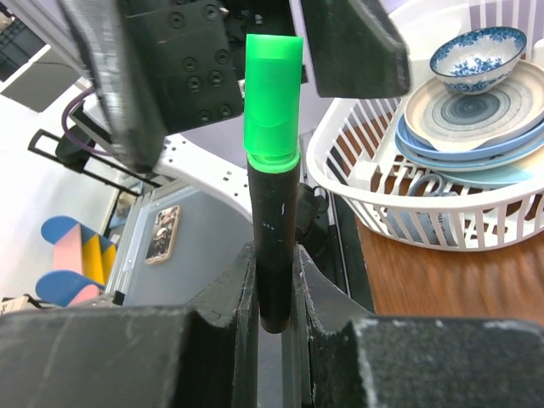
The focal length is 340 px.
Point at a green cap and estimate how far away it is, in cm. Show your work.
Pixel: (273, 55)
Endpoints: (270, 173), (274, 36)
Span in pixels = sqrt((274 - 270)^2 + (173 - 36)^2) = 137 px
True span ≈ 3.4 cm
Distance from the camera = focal length * true span / span in pixels = 340 * 3.4 / 137 = 8.4 cm
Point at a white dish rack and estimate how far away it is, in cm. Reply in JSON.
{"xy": [365, 183], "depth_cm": 53.9}
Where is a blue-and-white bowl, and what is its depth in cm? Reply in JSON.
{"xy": [474, 61], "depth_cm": 51.1}
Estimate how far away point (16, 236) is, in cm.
208.8
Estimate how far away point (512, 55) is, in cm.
46.0
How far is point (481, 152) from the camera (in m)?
0.41
